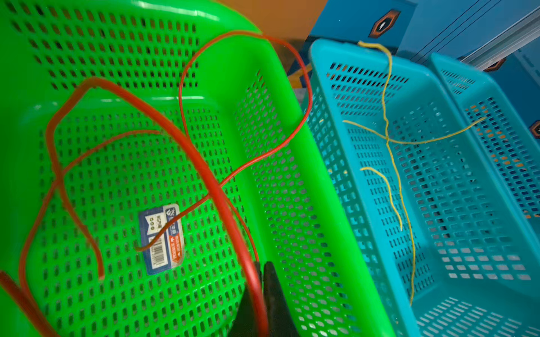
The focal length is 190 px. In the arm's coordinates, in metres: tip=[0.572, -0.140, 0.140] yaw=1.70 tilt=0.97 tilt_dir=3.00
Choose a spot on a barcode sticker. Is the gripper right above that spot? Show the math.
Barcode sticker: at (160, 254)
Going straight down, the gripper lands at: (264, 272)
Error right in the image ≈ -0.059 m
Error up in the image ≈ 0.010 m
Image right, in the arm's axes = (cos(yaw), sin(yaw)) = (cos(1.70), sin(1.70)) = (-0.129, 0.992)
Image up, in the arm's axes = (-sin(yaw), cos(yaw)) = (-0.992, -0.129)
Move = error right × image right + error up × image up = -0.059 × (-0.129, 0.992) + 0.010 × (-0.992, -0.129) = (-0.002, -0.060) m
New position = tip + move = (0.572, -0.140) + (-0.002, -0.060) = (0.570, -0.200) m
Length of the move = √((-0.002)² + (-0.060)²) = 0.060 m
Lined up (within 0.02 m)? 0.060 ≥ 0.02, so no
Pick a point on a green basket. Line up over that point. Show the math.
Green basket: at (292, 116)
Going straight down, the gripper lands at: (264, 272)
Error right in the image ≈ 0.034 m
Error up in the image ≈ 0.116 m
Image right, in the arm's axes = (cos(yaw), sin(yaw)) = (cos(1.70), sin(1.70)) = (-0.129, 0.992)
Image up, in the arm's axes = (-sin(yaw), cos(yaw)) = (-0.992, -0.129)
Move = error right × image right + error up × image up = 0.034 × (-0.129, 0.992) + 0.116 × (-0.992, -0.129) = (-0.119, 0.019) m
New position = tip + move = (0.572, -0.140) + (-0.119, 0.019) = (0.453, -0.121) m
Length of the move = √((-0.119)² + 0.019²) = 0.121 m
Lined up already (within 0.02 m)? 0.121 ≥ 0.02, so no
